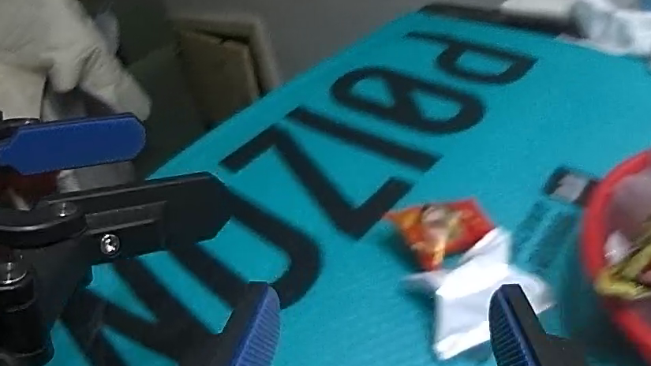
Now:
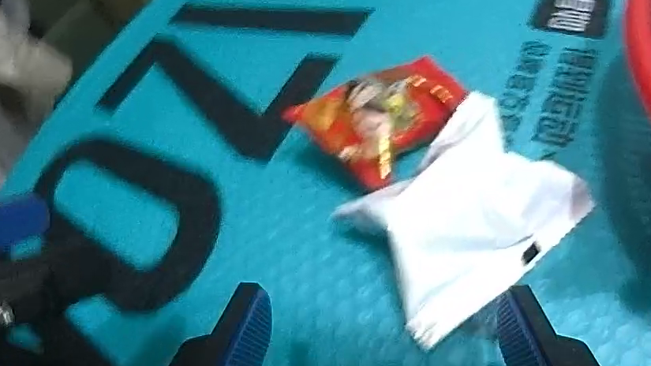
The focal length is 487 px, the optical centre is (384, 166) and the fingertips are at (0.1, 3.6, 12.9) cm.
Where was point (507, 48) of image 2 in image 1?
[523, 204]
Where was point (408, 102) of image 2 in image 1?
[459, 225]
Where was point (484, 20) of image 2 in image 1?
[513, 181]
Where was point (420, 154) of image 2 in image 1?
[459, 256]
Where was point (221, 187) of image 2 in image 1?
[322, 247]
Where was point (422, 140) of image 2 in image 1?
[462, 249]
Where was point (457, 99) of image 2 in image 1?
[487, 229]
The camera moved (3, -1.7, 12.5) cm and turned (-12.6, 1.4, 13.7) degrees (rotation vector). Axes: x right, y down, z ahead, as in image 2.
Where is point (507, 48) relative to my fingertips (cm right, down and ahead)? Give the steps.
Match in image 1: (523, 204)
Lens distortion: too large to triangulate
Depth: about 21.9 cm
Right of the camera: about 5.8 cm
Down from the camera: about -5.5 cm
From the fingertips = (right, down, depth) - fingertips = (5.8, -5.5, 21.9) - (0.1, 3.6, 12.9) = (5.7, -9.1, 9.0) cm
Between the fingers? no
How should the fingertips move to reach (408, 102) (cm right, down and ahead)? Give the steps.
Match in image 1: (459, 225)
Lens distortion: small
With the camera's turn undone = (459, 225) rotated by (12.6, -1.4, -13.7) degrees = (446, 100)
Disparity in x = 446 - 408 = 38 px
Pixels from centre = 446 - 384 = 62 px
Depth = (focal length * move right - pixels from centre * move ahead) / disparity = (487 * 3 - 62 * 12.5) / 38 = (1461 - 775) / 38 = 686 / 38 = 18.1 cm
Right of the camera = (x - centre x) * depth / focal length = (408 - 384) * 18.1 / 487 = 0.9 cm
Down from the camera = (y - centre y) * depth / focal length = (102 - 166) * 18.1 / 487 = -2.4 cm
From the fingertips = (right, down, depth) - fingertips = (0.9, -2.4, 18.1) - (0.1, 3.6, 12.9) = (0.8, -6.0, 5.2) cm
Between the fingers? no
